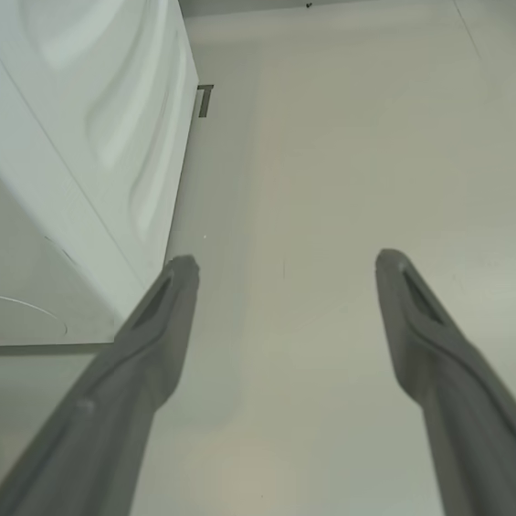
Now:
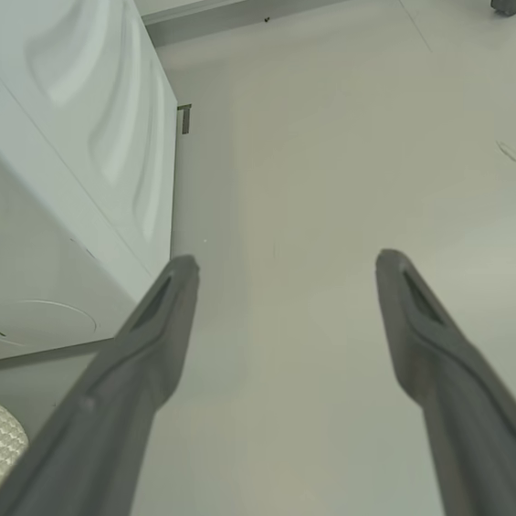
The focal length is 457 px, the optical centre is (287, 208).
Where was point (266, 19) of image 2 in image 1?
[306, 5]
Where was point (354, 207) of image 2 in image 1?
[379, 232]
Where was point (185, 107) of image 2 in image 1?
[207, 87]
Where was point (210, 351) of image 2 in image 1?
[193, 375]
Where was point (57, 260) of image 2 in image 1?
[25, 255]
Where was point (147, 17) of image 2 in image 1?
out of view
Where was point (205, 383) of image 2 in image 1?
[181, 412]
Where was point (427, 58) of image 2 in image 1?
[480, 76]
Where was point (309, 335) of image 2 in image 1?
[309, 376]
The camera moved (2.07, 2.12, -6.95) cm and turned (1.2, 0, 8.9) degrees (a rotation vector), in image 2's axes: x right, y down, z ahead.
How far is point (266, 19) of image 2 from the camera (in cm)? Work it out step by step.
Match in image 1: (306, 5)
Lens distortion: small
Corrected for the turn = (306, 5) rotated by (-1.2, 0, -8.9) degrees = (275, 16)
Shift in x = 275 − 266 = 9 px, too small to triangulate
Depth ≈ 91.3 cm
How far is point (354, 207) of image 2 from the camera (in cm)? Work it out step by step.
Match in image 1: (379, 232)
Lens distortion: small
Corrected for the turn = (379, 232) rotated by (-1.2, 0, -8.9) degrees = (382, 227)
Shift in x = 382 − 354 = 28 px
Pixels from centre = 382 − 287 = 95 px
Depth = (focal length × move right − pixels from centre × move ahead) / shift = (457 × 2.07 − 95 × (-6.95)) / 28 = (945.99 − (-660.25)) / 28 = 1606.24 / 28 = 57.4 cm
